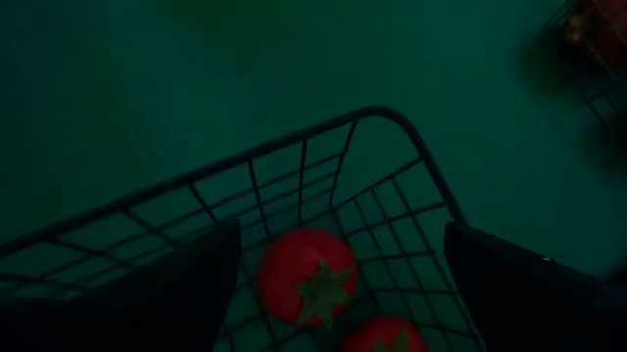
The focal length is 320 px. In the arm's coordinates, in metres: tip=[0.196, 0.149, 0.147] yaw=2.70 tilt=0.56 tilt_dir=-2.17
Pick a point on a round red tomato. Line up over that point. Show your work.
Round red tomato: at (308, 269)
Going straight down, the gripper lands at: (316, 236)
Gap right in the picture ≈ -0.006 m
Gap up in the picture ≈ -0.020 m
Picture right, in the arm's axes = (cos(yaw), sin(yaw)) = (cos(2.70), sin(2.70)) = (-0.904, 0.427)
Picture up, in the arm's axes = (-sin(yaw), cos(yaw)) = (-0.427, -0.904)
Move = gap right * picture right + gap up * picture up = -0.006 * (-0.904, 0.427) + (-0.020) * (-0.427, -0.904) = (0.014, 0.016) m
Goal = tip + move = (0.196, 0.149) + (0.014, 0.016) = (0.210, 0.165) m
Length of the move = sqrt(0.014^2 + 0.016^2) = 0.021 m
Lined up to begin with (within 0.02 m)? 0.021 >= 0.02, so no
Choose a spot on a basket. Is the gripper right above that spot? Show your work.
Basket: at (347, 180)
Going straight down, the gripper lands at: (316, 236)
Gap right in the picture ≈ 0.033 m
Gap up in the picture ≈ 0.049 m
Picture right, in the arm's axes = (cos(yaw), sin(yaw)) = (cos(2.70), sin(2.70)) = (-0.904, 0.427)
Picture up, in the arm's axes = (-sin(yaw), cos(yaw)) = (-0.427, -0.904)
Move = gap right * picture right + gap up * picture up = 0.033 * (-0.904, 0.427) + 0.049 * (-0.427, -0.904) = (-0.051, -0.030) m
Goal = tip + move = (0.196, 0.149) + (-0.051, -0.030) = (0.145, 0.119) m
Length of the move = sqrt((-0.051)^2 + (-0.030)^2) = 0.059 m
Lined up (within 0.02 m)? 0.059 >= 0.02, so no
